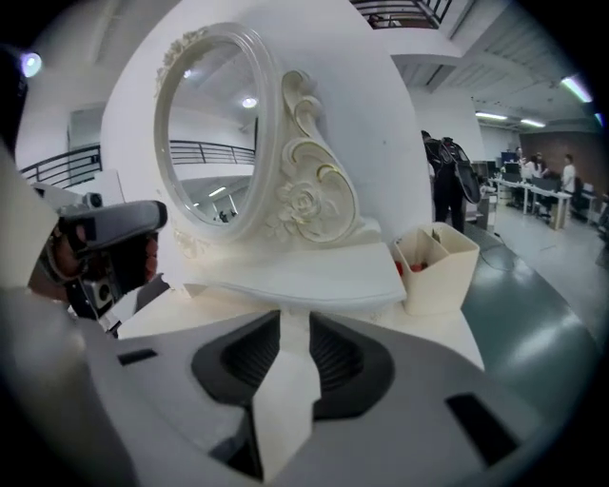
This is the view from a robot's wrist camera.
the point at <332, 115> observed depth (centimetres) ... 18.9
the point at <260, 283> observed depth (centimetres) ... 22.3
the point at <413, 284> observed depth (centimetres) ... 15.7
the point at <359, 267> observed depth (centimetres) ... 18.9
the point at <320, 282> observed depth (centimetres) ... 18.5
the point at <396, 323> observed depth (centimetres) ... 17.3
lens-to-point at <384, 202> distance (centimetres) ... 23.4
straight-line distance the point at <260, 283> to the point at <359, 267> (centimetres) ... 15.3
